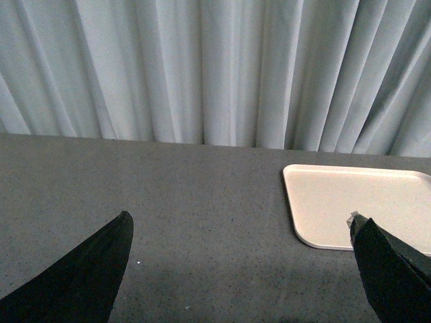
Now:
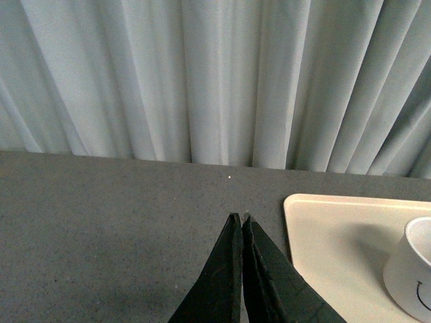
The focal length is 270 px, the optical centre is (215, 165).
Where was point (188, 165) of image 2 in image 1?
[202, 146]
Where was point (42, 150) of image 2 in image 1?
[77, 135]
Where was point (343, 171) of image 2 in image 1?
[332, 151]
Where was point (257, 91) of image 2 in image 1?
[260, 83]
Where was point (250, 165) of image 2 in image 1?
[255, 146]
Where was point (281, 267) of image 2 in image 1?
on the gripper
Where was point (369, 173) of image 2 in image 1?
[353, 152]
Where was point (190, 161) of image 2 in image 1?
[203, 143]
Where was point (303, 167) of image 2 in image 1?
[299, 148]
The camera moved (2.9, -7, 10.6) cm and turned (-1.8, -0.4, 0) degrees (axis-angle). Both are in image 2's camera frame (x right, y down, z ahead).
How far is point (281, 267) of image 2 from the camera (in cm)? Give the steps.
In image 1: it moves with the camera, so can't triangulate
Depth ≈ 7.1 cm
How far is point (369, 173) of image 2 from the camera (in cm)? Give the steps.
In image 1: (353, 152)
Lens distortion: small
Corrected for the turn = (353, 152) rotated by (1.8, 0.4, 0) degrees = (356, 143)
Parallax in y = 143 - 173 = -30 px
Pixels from centre = 143 - 165 = -22 px
Depth = (focal length * move down - pixels from centre * move ahead) / parallax = (270 * (-7) - (-22) * 10.6) / (-30) = (-1890 - (-233.2)) / (-30) = -1656.8 / (-30) = 55.2 cm
